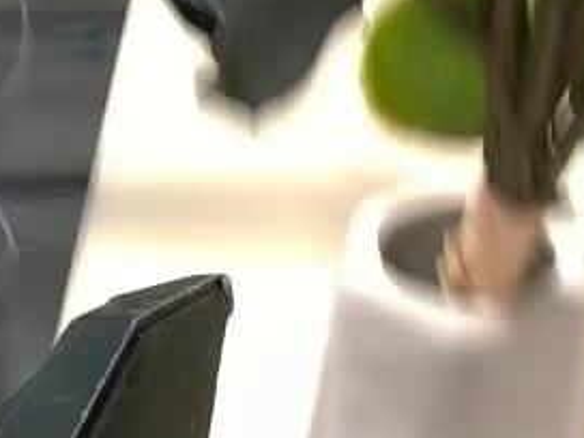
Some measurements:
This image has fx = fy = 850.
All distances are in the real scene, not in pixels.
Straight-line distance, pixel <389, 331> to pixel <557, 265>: 3.3 cm.
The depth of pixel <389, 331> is 15.6 cm.
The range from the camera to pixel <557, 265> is 15.1 cm.
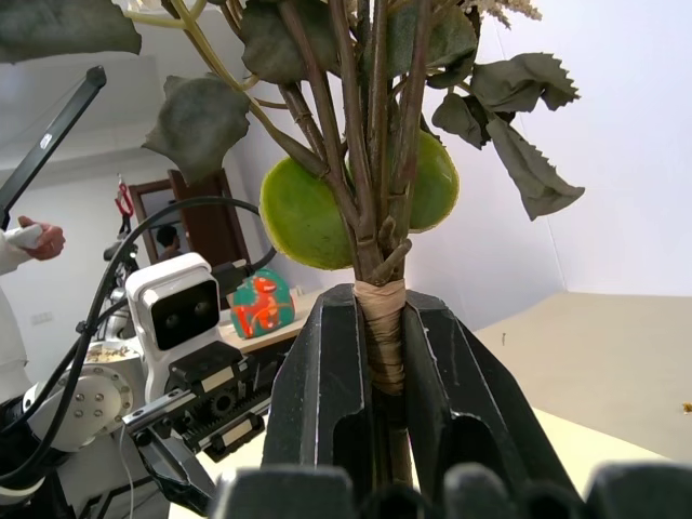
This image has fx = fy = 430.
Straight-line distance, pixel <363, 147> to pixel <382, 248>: 2.1 cm.
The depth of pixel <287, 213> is 9.2 cm.
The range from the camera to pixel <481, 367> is 6.7 cm.
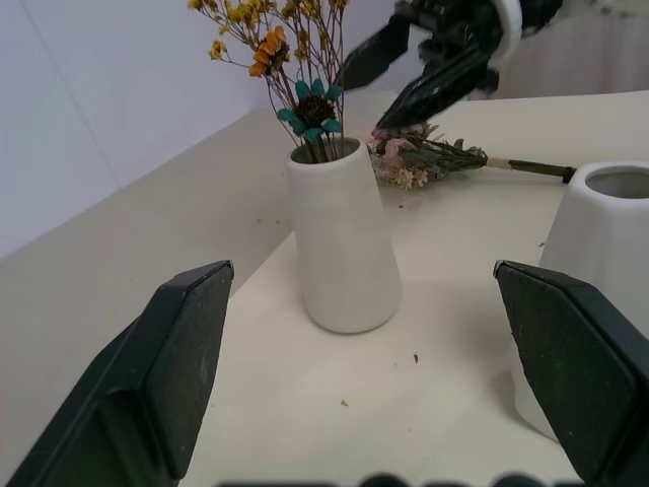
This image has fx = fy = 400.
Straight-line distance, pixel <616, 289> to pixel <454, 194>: 28.6 cm.
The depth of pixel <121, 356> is 6.3 cm.
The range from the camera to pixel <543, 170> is 42.5 cm.
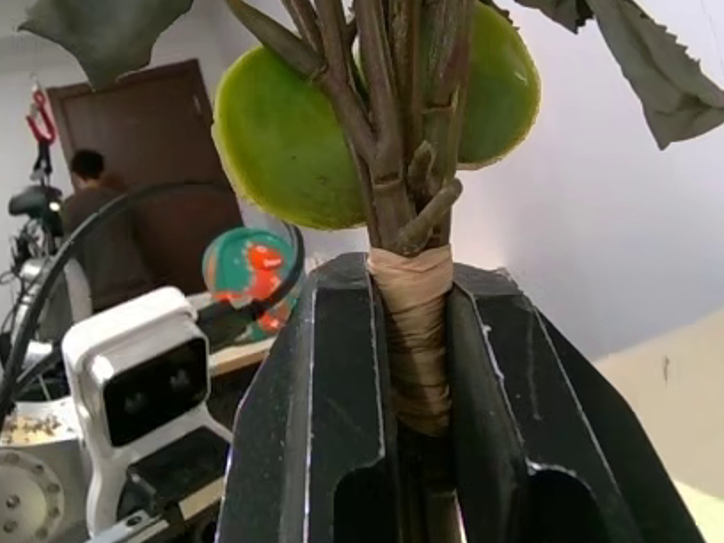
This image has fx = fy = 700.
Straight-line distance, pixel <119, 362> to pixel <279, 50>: 17.9 cm.
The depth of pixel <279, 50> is 9.0 cm.
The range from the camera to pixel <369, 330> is 7.5 cm.
